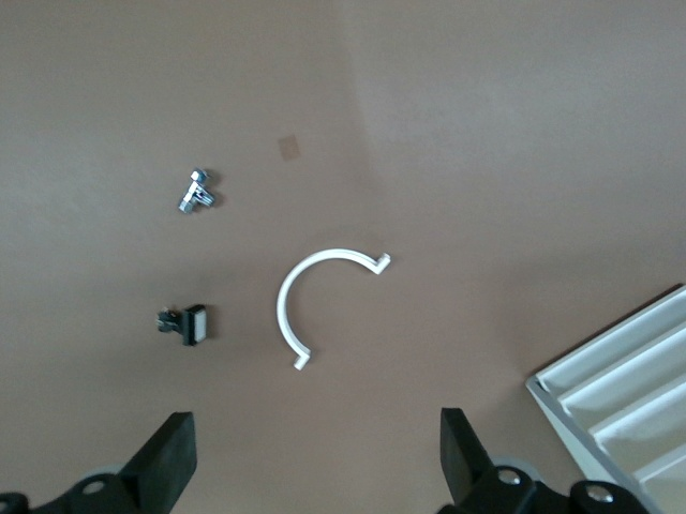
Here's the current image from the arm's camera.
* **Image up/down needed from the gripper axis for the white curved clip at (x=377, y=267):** Up.
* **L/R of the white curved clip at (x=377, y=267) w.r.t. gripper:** Right.
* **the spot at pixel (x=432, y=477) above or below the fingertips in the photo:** Below.
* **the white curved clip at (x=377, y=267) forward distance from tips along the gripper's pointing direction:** 38.4 cm.
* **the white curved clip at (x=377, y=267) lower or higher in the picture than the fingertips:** Higher.
